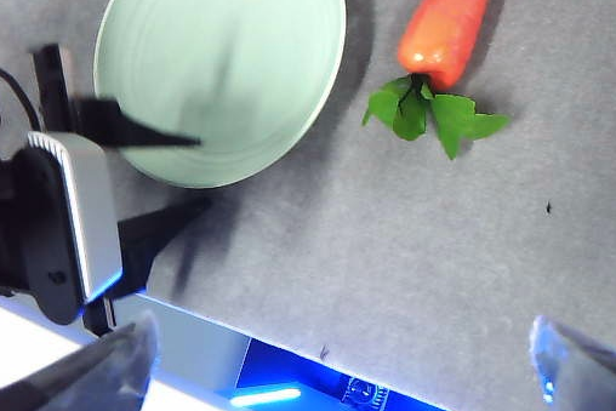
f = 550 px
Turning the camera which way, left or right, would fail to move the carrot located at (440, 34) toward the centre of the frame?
left

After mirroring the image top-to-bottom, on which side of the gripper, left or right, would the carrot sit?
right

